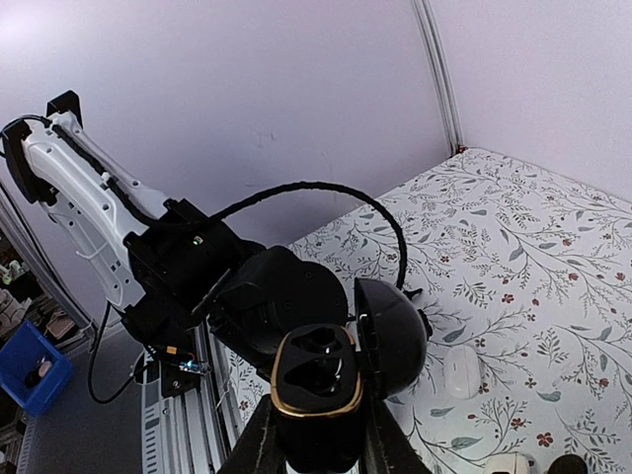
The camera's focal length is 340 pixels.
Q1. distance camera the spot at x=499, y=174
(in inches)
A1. ~24.8 inches

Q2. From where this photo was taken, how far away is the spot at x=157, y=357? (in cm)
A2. ~51.8 centimeters

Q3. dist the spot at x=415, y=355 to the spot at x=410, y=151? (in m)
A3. ~0.782 meters

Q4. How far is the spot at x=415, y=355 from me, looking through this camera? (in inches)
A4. ~3.5 inches

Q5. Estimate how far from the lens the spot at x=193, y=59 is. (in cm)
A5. ~54.7 centimeters

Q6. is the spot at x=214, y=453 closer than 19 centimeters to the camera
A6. no

